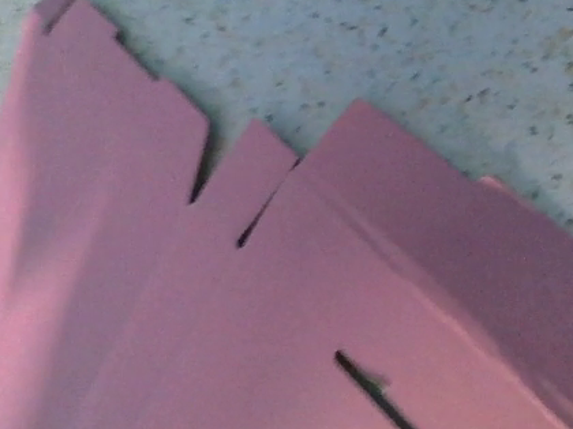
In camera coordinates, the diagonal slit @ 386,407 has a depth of 14.2cm.
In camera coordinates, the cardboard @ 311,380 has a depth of 15.9cm.
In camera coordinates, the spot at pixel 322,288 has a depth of 16.0cm.
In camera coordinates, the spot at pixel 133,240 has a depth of 21.8cm.
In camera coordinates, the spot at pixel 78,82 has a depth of 25.2cm.
